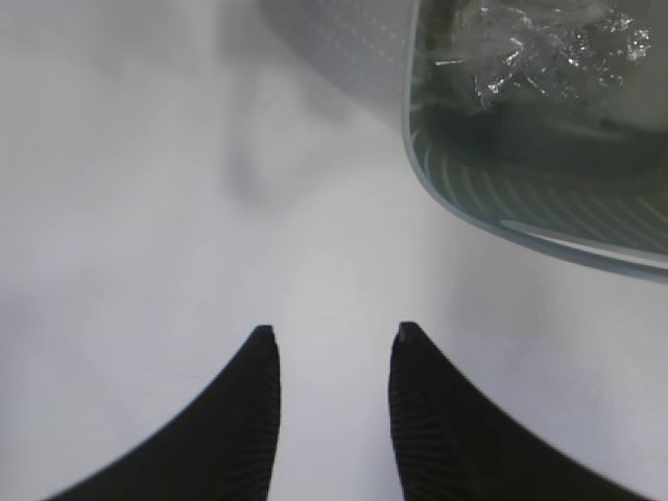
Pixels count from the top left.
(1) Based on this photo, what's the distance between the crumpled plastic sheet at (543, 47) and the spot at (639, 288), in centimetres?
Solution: 12.7 cm
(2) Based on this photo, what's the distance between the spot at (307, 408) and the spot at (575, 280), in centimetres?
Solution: 15.1 cm
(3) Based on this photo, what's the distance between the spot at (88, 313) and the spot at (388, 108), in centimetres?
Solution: 18.7 cm
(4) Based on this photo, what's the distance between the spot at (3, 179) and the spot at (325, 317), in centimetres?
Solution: 17.6 cm
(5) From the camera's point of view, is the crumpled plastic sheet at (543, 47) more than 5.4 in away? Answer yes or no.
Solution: yes
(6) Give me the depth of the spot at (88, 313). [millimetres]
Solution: 270 mm
